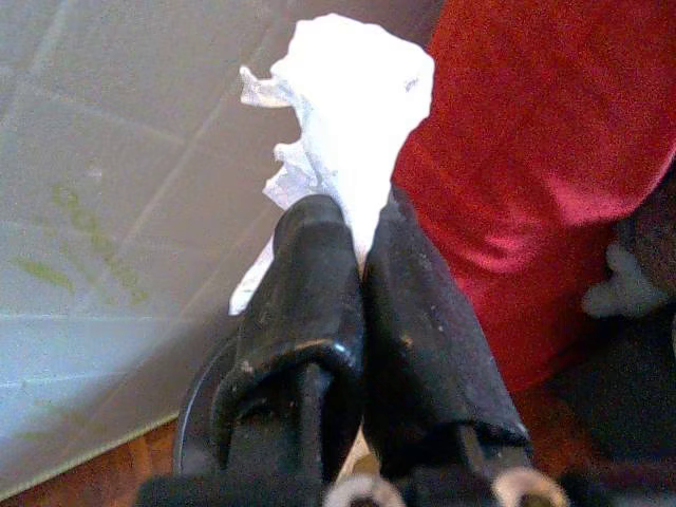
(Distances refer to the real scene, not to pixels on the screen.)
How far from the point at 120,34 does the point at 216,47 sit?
0.054 meters

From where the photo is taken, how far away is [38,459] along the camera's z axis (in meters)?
0.601

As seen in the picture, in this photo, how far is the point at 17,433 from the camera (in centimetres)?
51.1

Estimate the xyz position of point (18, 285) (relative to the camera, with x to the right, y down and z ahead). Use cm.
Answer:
(-24.9, 2.9, 33.5)

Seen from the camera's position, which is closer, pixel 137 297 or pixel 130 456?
pixel 137 297

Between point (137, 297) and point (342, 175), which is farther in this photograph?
point (137, 297)

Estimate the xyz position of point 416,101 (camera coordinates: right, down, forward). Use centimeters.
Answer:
(1.7, -3.0, 8.5)

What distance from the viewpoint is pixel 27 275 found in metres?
0.332

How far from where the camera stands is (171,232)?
0.369 metres

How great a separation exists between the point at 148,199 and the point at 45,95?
104 millimetres

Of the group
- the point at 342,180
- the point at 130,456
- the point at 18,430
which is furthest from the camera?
the point at 130,456

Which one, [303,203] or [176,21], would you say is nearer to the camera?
[303,203]

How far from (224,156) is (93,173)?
0.301 feet

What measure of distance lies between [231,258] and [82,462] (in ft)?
1.557

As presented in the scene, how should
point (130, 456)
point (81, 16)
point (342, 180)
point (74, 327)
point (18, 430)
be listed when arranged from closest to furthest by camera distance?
1. point (342, 180)
2. point (81, 16)
3. point (74, 327)
4. point (18, 430)
5. point (130, 456)

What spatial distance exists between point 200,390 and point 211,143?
25.2 cm

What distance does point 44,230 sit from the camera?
30.7 cm

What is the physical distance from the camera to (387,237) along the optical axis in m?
0.068

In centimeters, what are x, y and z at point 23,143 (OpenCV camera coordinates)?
(-18.5, -6.3, 25.4)

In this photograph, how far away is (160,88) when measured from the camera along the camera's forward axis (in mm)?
266

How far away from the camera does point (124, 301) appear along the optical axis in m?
0.410

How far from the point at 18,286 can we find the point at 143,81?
0.666ft

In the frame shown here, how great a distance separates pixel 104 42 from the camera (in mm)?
232
